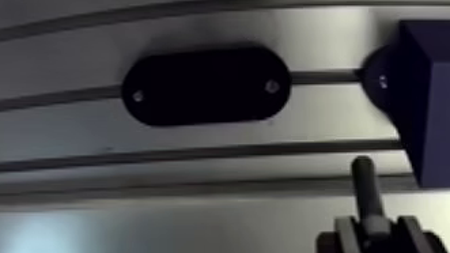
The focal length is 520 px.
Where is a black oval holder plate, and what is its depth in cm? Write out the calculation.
Position in the image: (210, 86)
Edge pixels: (121, 94), (290, 80)
Span in pixels = √((290 - 121)² + (94 - 80)²) = 170 px
Physical span ≈ 10.4 cm
Depth = focal length × physical span / span in pixels = 520 × 10.4 / 170 = 31.8 cm
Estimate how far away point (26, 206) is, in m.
0.355
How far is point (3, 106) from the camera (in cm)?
32.4
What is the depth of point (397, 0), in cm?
29.5
